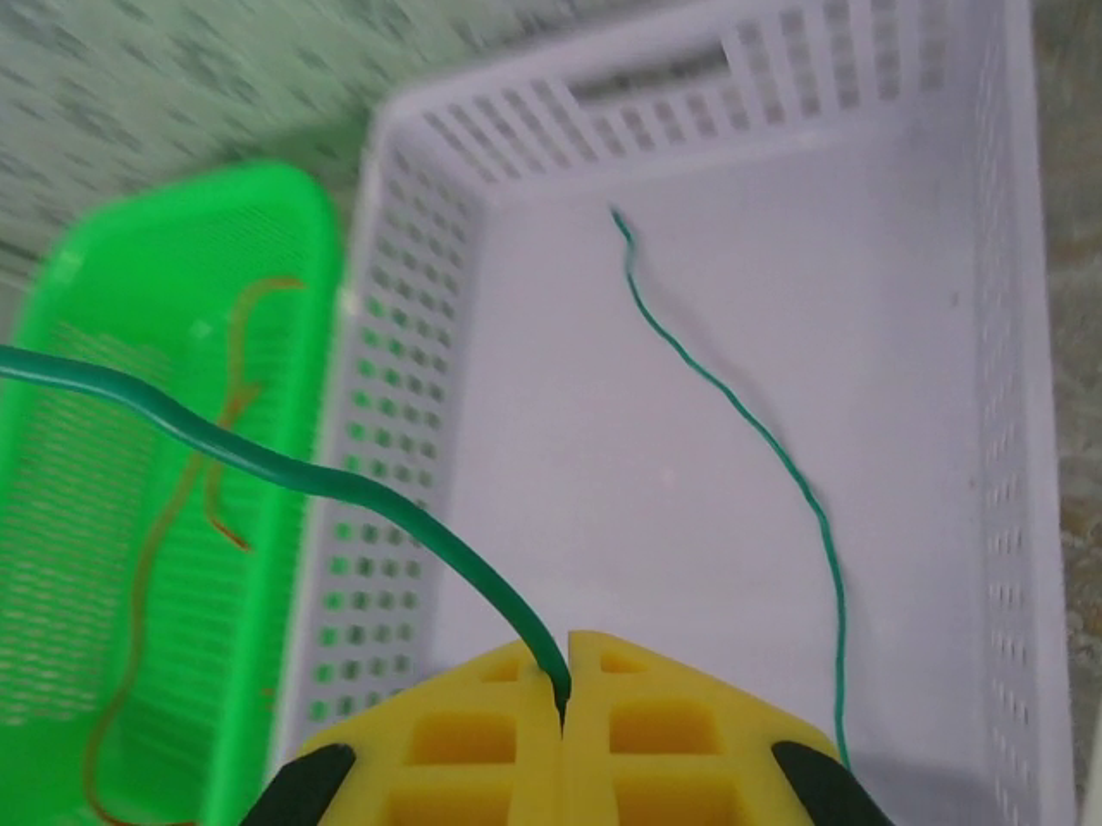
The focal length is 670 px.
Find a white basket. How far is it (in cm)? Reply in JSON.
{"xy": [820, 164], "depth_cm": 29.2}
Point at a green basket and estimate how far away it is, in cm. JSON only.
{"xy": [135, 293], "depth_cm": 43.8}
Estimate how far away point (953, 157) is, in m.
0.26
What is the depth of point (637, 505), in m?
0.30
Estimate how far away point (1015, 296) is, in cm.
18.4
